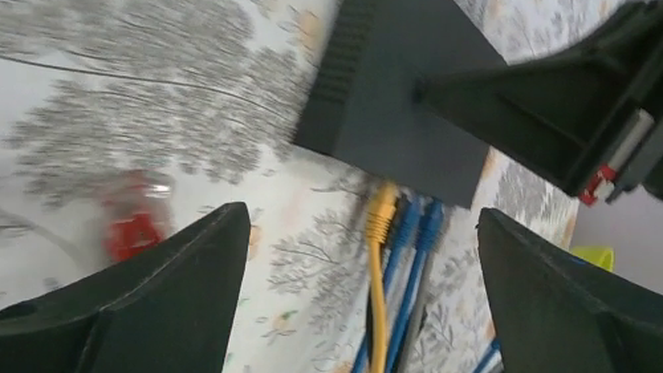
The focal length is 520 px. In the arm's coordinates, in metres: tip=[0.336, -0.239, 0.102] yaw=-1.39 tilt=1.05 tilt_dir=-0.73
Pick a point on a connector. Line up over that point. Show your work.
Connector: pixel (383, 202)
Spot straight below the gripper: (190, 162)
Gap right in the picture: about 0.103 m
Gap up in the picture: about -0.047 m
Picture right, in the arm's axes = (cos(yaw), sin(yaw)) = (cos(-1.39), sin(-1.39)) = (0.180, -0.984)
Picture up, in the arm's axes = (-sin(yaw), cos(yaw)) = (0.984, 0.180)
Move = gap right * picture right + gap up * picture up = 0.103 * (0.180, -0.984) + (-0.047) * (0.984, 0.180) = (-0.028, -0.110) m
New position = tip + move = (0.336, -0.239) + (-0.028, -0.110) = (0.308, -0.349) m
Length of the move = sqrt((-0.028)^2 + (-0.110)^2) = 0.114 m
Lined up to begin with (within 0.02 m)? 0.114 >= 0.02, so no
